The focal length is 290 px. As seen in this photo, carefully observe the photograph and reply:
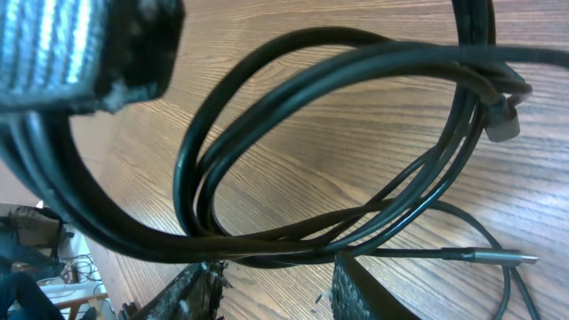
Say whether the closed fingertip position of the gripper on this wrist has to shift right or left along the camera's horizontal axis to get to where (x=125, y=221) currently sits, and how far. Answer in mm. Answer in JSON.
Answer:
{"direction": "left", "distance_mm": 32}

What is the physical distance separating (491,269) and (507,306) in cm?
2.6

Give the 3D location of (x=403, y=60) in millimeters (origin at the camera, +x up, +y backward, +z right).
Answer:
(28, -81, 34)

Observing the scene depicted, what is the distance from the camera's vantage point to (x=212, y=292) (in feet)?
0.246

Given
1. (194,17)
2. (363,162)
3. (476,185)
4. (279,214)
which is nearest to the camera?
(476,185)

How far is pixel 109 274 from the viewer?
629mm

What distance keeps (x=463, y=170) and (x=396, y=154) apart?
6.2 cm

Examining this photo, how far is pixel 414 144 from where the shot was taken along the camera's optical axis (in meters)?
0.284

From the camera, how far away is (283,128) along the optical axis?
404 millimetres

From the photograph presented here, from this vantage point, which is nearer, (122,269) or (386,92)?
(386,92)

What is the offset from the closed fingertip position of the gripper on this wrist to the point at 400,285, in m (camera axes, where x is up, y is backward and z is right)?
(-0.081, -0.167, 0.108)

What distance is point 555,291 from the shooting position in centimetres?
20.0

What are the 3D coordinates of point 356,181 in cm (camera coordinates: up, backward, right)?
(-2.5, -31.4, 8.2)

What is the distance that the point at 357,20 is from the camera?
14.52 inches

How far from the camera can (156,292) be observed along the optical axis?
499mm

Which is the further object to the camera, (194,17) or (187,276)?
(194,17)

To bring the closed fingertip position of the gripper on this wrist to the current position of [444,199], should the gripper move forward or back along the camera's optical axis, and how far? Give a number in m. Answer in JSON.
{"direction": "forward", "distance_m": 0.162}

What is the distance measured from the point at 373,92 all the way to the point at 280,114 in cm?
27.2

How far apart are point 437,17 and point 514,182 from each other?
0.608 feet

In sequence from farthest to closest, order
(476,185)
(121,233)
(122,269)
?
(122,269) → (476,185) → (121,233)

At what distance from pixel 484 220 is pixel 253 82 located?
0.364m

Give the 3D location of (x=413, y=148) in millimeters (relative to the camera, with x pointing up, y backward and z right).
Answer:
(11, -284, 130)

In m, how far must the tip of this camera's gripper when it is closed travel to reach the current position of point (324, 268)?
0.238

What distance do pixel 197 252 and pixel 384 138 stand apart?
26.8 centimetres

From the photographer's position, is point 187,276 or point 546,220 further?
point 546,220

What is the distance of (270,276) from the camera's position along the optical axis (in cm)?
35.4

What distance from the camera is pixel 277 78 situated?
0.436 meters
